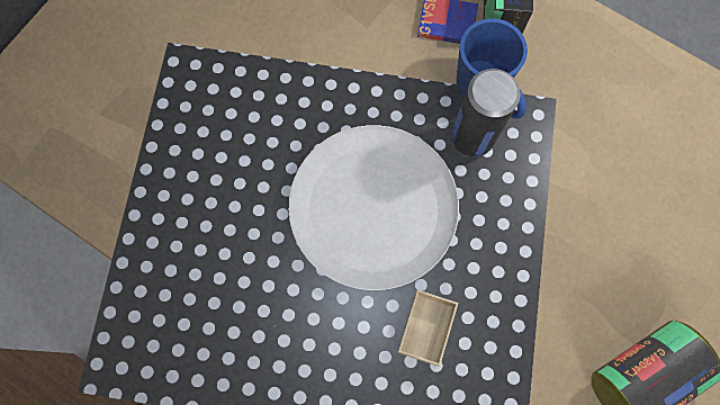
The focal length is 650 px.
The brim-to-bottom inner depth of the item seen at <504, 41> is 8.0cm.
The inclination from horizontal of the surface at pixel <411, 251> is 1 deg.
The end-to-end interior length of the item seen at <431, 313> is 6.6cm.
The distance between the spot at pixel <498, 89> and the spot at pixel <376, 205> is 19.8cm.
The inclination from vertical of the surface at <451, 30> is 89 deg.
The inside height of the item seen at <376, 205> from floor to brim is 1.6cm.
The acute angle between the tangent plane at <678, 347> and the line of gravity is 60 deg.
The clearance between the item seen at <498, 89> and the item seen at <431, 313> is 17.4cm.
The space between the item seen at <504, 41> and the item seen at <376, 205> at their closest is 8.2cm.
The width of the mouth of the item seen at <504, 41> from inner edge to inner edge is 6.6cm.
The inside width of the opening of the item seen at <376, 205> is 19.2cm.
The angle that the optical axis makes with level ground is 75 deg.
